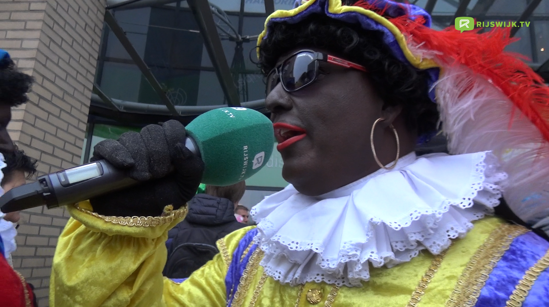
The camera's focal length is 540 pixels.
the dark sunglasses depth (from camera): 706 mm
sensor-to-gold hoop earring distance: 698 mm
the green foam microphone cover distance to camera: 677 mm
farther from viewpoint the black glove at pixel (150, 169) vs point (287, 123): Point (287, 123)
the white ruffled lace collar at pixel (375, 217) z distance from camera: 625 mm
point (412, 37) distance from lens: 680 mm
distance camera to point (496, 217): 661 mm
sensor-to-point (364, 157) distance: 695 mm
